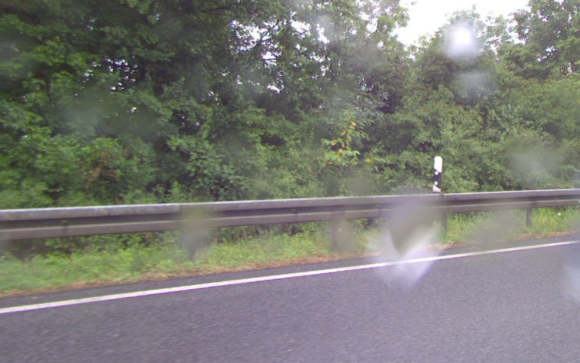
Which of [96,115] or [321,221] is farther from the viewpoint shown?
[96,115]

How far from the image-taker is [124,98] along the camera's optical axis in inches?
377

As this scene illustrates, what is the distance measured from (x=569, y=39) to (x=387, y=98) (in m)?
9.13

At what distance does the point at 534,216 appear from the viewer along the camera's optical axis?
9.45m

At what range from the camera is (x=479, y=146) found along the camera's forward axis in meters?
11.2

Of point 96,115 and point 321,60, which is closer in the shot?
point 96,115

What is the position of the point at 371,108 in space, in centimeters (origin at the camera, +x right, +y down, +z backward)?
(190, -161, -1109)

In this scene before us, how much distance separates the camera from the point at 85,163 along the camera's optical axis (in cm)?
780

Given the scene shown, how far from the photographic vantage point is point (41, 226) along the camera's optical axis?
18.3 ft

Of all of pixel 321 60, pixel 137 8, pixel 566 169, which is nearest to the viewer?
pixel 137 8

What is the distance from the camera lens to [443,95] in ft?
36.6

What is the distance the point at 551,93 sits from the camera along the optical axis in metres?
11.8

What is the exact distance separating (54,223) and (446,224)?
665 cm

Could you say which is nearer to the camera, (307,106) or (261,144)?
(261,144)

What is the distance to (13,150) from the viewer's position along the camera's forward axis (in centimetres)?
801

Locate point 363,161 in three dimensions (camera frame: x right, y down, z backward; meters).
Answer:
(1.42, -0.37, -9.22)

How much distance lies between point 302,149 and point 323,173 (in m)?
1.25

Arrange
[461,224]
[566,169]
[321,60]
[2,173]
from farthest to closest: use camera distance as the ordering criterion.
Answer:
[321,60], [566,169], [461,224], [2,173]

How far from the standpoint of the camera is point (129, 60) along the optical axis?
9.65 m

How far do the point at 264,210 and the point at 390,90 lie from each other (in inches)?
274

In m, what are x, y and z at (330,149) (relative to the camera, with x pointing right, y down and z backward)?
(0.74, -0.54, -8.72)

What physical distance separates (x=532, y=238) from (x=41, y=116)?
825cm

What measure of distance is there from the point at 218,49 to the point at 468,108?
6333mm
